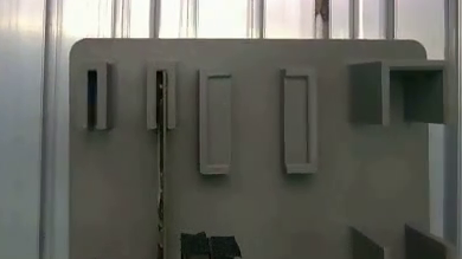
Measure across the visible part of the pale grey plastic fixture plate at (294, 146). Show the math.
Physical size ≈ 20.6 cm
Edge pixels: (70, 174), (427, 176)
Size in pixels = √((427 - 70)² + (176 - 174)²) = 357 px
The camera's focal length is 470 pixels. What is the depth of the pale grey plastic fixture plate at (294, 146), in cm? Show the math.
Depth = focal length · physical size / size in pixels = 470 · 20.6 / 357 = 27.1 cm
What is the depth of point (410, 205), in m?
0.270
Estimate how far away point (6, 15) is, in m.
0.274
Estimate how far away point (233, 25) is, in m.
0.277
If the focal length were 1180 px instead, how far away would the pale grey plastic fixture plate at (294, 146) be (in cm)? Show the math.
Depth = focal length · physical size / size in pixels = 1180 · 20.6 / 357 = 68.1 cm
